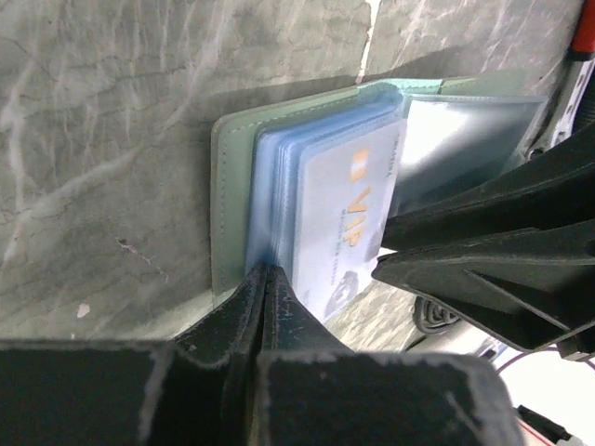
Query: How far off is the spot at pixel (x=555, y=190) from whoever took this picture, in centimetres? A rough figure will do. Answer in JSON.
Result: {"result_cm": 16}
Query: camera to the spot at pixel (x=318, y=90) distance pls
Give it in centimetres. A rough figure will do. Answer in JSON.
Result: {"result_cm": 13}
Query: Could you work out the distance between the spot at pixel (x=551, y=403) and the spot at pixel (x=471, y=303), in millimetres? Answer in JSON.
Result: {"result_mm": 685}
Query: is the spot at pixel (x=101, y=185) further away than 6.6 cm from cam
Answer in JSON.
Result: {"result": true}
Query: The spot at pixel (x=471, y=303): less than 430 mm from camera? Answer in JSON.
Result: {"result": true}
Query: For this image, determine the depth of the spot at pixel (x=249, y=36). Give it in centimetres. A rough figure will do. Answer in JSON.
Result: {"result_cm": 11}
